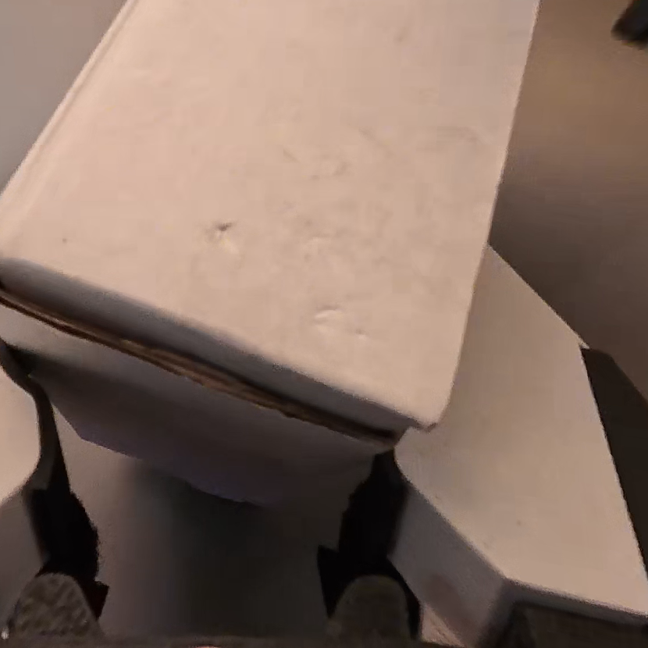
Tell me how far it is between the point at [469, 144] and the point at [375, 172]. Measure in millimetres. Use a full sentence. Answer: From the point at [469, 144] to the point at [375, 172] it is 12mm.
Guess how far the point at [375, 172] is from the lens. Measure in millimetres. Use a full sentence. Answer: Along the camera's viewing axis, the point at [375, 172] is 70mm out.
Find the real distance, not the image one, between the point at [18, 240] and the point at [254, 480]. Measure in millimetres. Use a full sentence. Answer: A straight line from the point at [18, 240] to the point at [254, 480] would be 71mm long.
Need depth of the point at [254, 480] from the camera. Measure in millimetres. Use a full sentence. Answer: The camera's distance to the point at [254, 480] comes out to 119mm.
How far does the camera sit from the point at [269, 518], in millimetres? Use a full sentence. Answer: As far as I can tell, the point at [269, 518] is 163mm from the camera.
